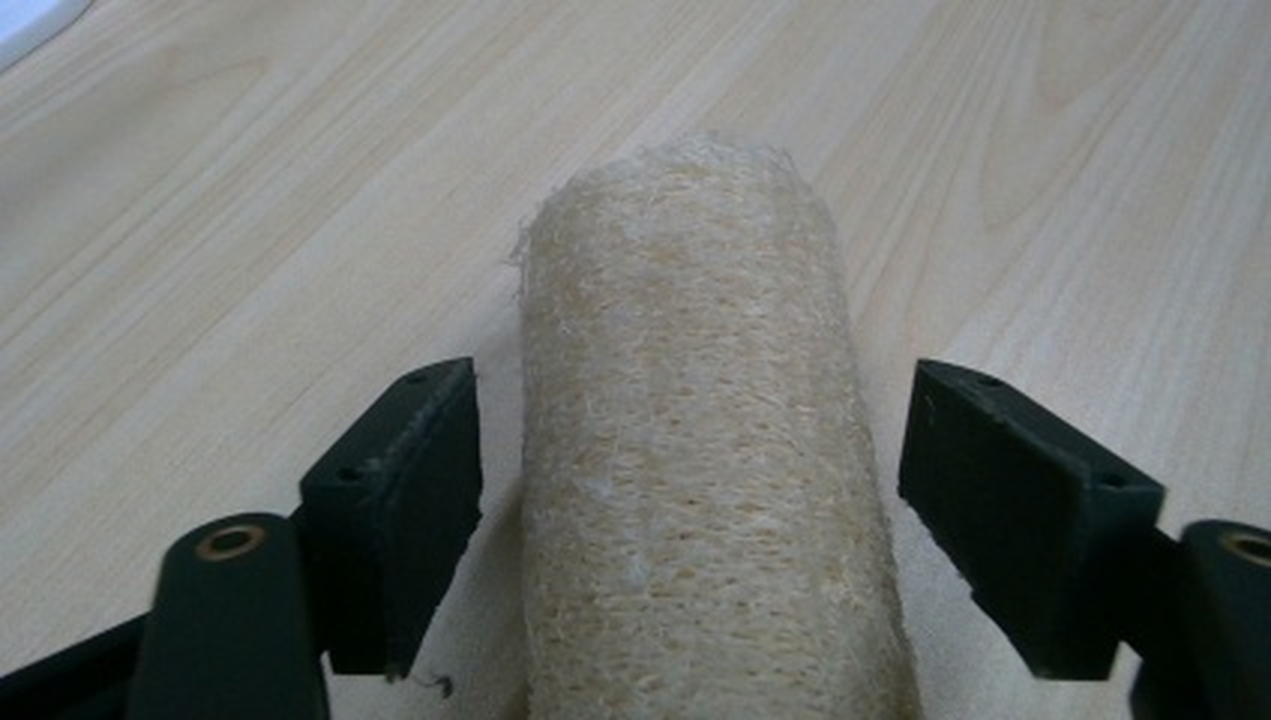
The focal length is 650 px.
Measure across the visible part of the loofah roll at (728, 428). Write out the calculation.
Physical span ≈ 4.3 cm
Edge pixels: (526, 434), (865, 425)
Span in the image = sqrt((865 - 526)^2 + (434 - 425)^2) = 339 px
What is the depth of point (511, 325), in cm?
13.1
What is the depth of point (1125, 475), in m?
0.065
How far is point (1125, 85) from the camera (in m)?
0.160
